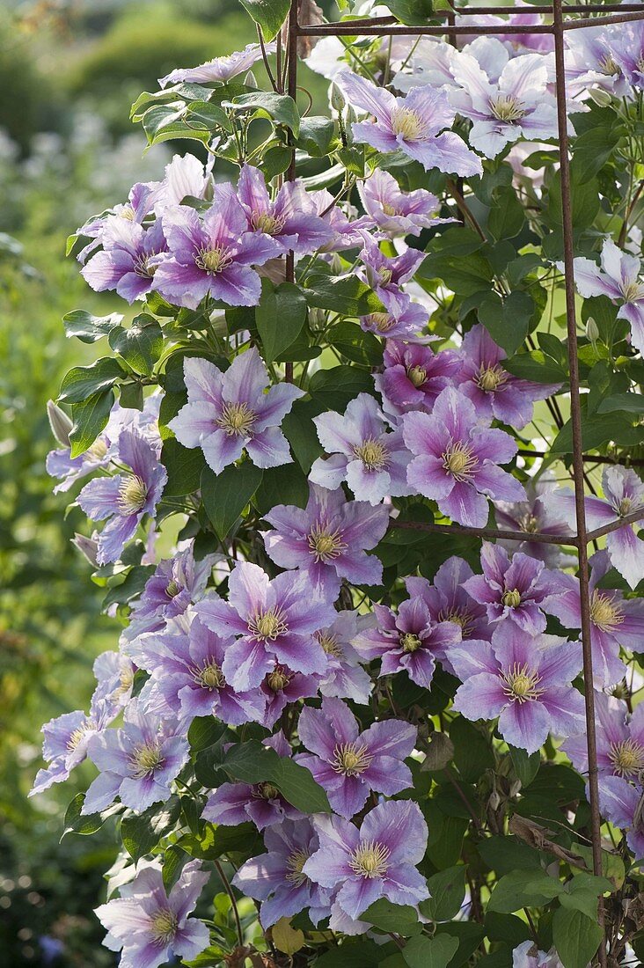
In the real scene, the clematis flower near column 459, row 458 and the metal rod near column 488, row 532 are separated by 0.08 meters, point to point.
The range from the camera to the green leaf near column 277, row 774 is 1.45 meters.
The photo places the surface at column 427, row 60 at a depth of 1.67 meters.
